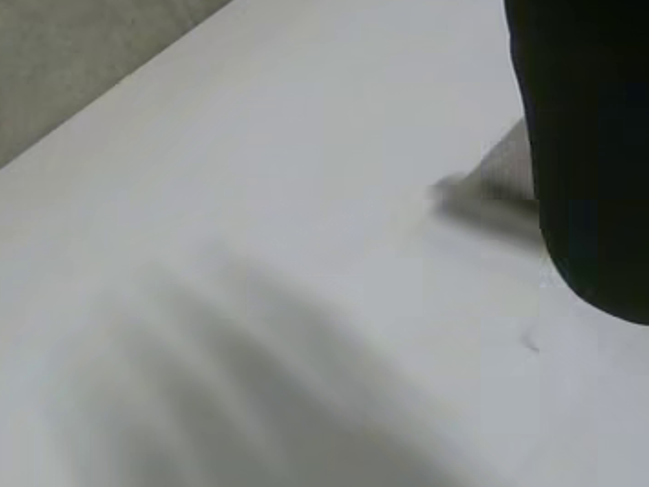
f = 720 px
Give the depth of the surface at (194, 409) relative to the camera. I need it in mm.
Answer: The depth of the surface at (194, 409) is 263 millimeters.
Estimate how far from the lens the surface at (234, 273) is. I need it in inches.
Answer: From where the picture was taken, the surface at (234, 273) is about 12.7 inches away.
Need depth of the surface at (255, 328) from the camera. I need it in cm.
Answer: The camera is separated from the surface at (255, 328) by 28.6 centimeters.
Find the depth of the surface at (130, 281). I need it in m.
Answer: From where the picture was taken, the surface at (130, 281) is about 0.355 meters away.
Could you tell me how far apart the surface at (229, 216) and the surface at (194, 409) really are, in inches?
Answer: The real-world distance between the surface at (229, 216) and the surface at (194, 409) is approximately 5.0 inches.
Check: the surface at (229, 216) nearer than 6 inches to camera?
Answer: no
